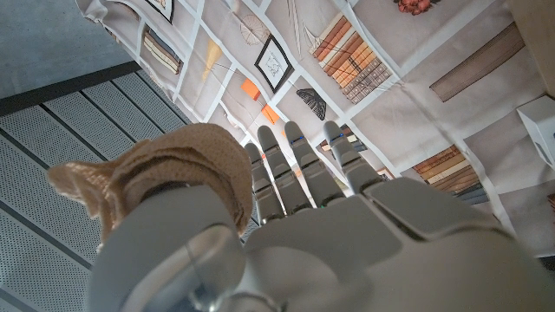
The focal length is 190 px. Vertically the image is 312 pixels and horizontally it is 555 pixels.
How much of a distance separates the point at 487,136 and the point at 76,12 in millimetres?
1668

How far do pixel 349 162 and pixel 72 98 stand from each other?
1.684 m

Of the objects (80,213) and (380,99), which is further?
(80,213)

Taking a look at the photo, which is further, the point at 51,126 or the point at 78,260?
the point at 51,126

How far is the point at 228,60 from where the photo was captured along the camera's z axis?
600mm

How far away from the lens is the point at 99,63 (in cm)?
128.5

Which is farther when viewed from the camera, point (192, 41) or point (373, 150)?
point (192, 41)

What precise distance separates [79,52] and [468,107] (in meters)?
1.754

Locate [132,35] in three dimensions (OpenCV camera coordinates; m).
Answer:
(-0.528, -0.428, 0.725)

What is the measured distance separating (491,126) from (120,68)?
1.989 meters

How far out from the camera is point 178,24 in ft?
2.047

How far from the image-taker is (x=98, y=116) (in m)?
1.226

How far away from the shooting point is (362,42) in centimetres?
45.4

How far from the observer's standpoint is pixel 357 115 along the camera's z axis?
1.770ft

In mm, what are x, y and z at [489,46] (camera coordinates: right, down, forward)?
(426, -207, 382)

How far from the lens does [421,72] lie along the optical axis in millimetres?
440

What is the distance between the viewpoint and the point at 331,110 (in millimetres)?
562

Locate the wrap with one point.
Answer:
[186, 169]
